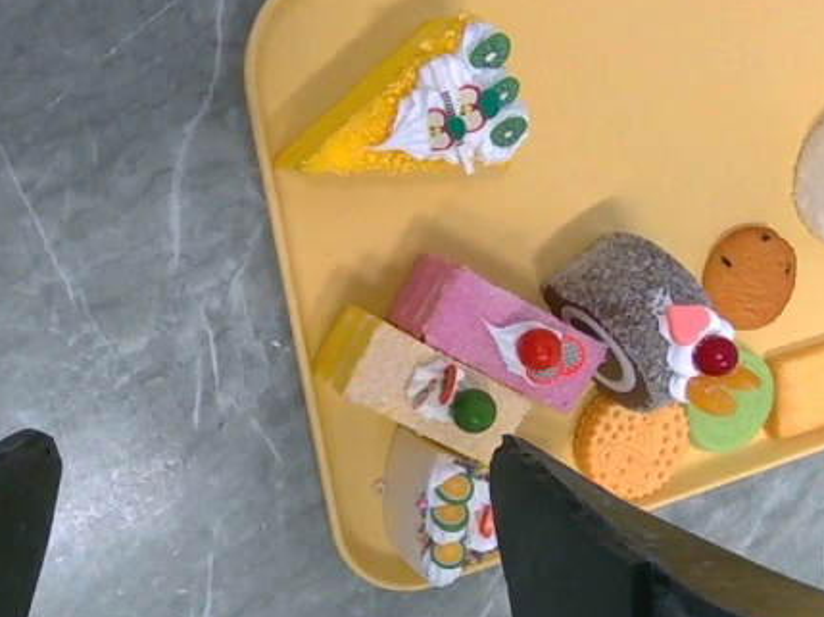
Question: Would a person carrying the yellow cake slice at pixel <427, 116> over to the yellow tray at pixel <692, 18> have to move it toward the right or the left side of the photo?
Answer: right

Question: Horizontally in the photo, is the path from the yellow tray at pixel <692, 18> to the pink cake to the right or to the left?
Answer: left

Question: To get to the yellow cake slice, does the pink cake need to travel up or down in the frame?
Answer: up

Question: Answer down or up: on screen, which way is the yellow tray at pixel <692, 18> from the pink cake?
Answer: up

